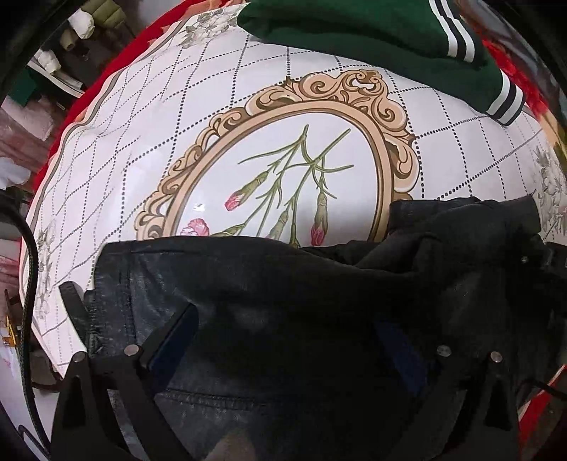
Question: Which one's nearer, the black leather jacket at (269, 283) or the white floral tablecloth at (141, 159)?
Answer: the black leather jacket

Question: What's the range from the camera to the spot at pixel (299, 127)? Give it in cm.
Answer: 14.6 cm

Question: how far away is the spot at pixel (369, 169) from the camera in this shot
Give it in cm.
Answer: 13.3 cm

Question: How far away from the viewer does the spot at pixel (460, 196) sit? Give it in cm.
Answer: 12.1 cm

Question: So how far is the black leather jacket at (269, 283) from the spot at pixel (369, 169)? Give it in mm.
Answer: 99 mm

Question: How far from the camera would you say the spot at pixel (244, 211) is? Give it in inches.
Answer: 5.5 in

